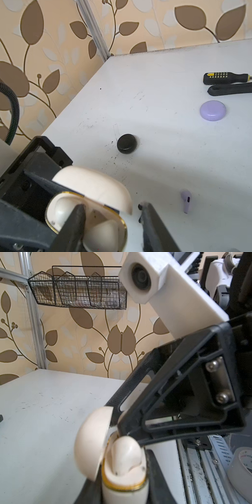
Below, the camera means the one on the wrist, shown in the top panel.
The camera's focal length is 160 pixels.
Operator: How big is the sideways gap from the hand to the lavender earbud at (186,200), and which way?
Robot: 12.5 cm to the right
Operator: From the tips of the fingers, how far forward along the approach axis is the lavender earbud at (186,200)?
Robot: 12.5 cm
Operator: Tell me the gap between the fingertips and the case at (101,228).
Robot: 0.9 cm
